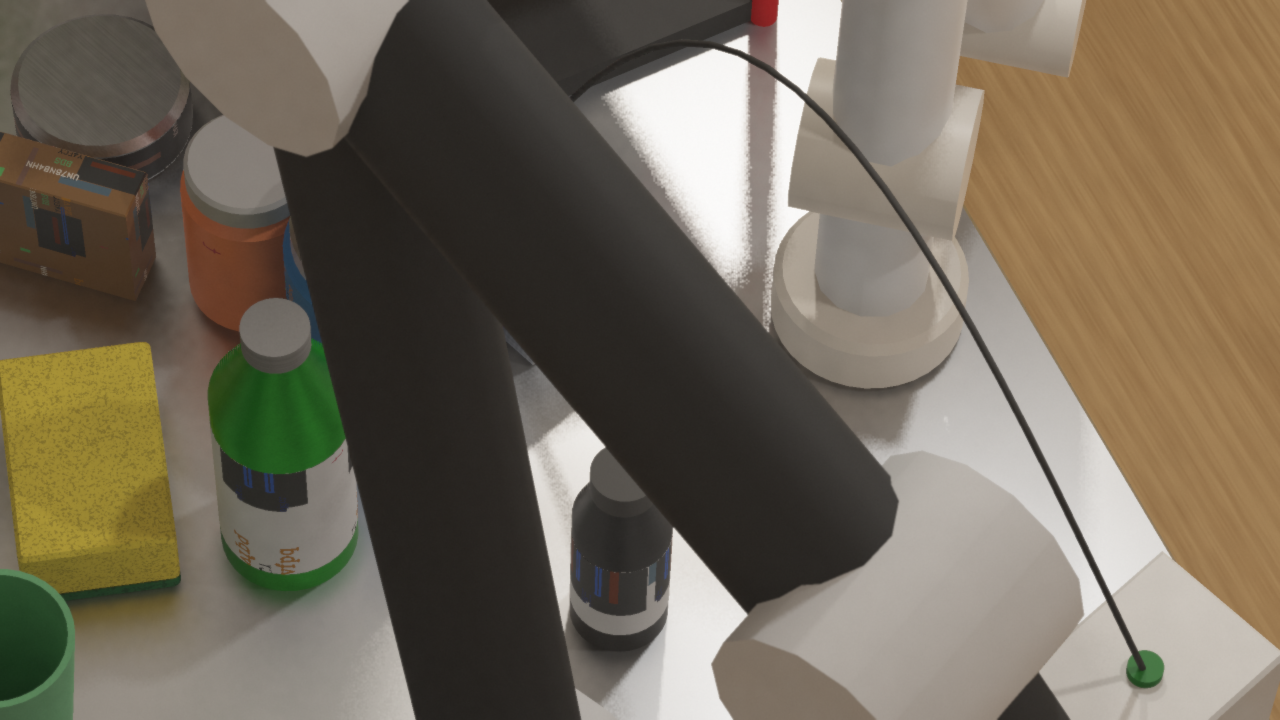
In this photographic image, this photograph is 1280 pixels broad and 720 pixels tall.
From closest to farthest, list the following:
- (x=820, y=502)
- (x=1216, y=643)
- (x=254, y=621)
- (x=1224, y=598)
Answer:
1. (x=820, y=502)
2. (x=1216, y=643)
3. (x=254, y=621)
4. (x=1224, y=598)

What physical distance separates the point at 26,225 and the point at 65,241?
0.02 metres

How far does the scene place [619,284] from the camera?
1486 mm

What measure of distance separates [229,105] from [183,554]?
1.969 ft

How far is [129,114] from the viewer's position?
86.37 inches

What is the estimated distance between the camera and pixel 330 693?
206.6 cm

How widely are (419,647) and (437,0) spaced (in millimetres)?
359

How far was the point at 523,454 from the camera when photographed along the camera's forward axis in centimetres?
172.0

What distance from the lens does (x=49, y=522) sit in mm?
2064

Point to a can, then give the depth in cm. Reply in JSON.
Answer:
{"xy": [104, 93], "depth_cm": 220.0}

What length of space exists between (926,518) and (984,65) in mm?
1781

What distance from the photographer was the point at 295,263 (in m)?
2.06

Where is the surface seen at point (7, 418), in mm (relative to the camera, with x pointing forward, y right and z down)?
(2093, -285, 26)

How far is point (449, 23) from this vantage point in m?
1.50

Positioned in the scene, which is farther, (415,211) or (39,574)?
(39,574)

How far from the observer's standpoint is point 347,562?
82.76 inches

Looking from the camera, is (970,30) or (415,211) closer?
(415,211)

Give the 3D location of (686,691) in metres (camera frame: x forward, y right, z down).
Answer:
(2.071, 0.021, 0.148)
